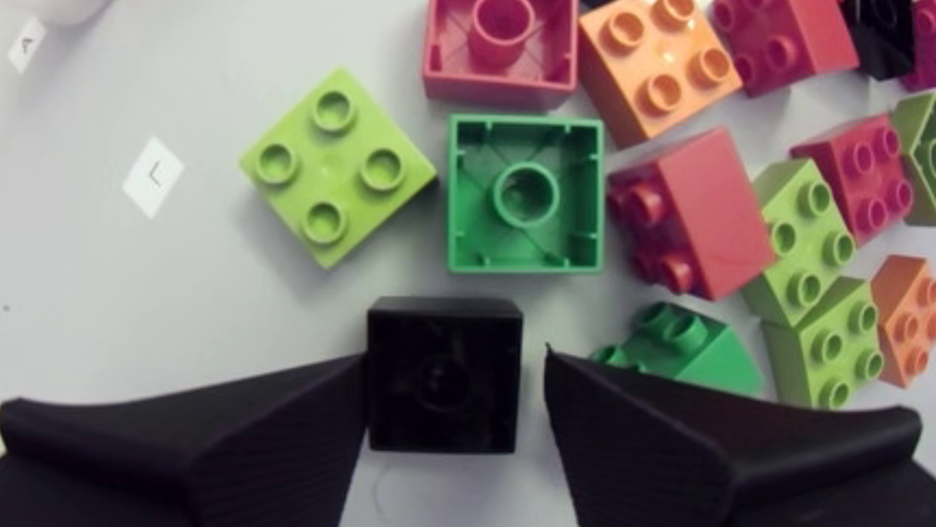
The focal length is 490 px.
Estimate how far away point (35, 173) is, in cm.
11.6
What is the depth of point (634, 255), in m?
0.12
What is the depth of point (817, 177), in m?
0.10
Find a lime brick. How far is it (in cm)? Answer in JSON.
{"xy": [810, 238], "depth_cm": 10.2}
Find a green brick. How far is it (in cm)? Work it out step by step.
Location: (336, 168)
Opposite edges: (280, 215), (389, 121)
Size in the image = sqrt((389 - 280)**2 + (215 - 121)**2) = 144 px
Actual size ~ 3.0 cm
Depth = focal length * actual size / size in the image = 490 * 3.0 / 144 = 10.2 cm
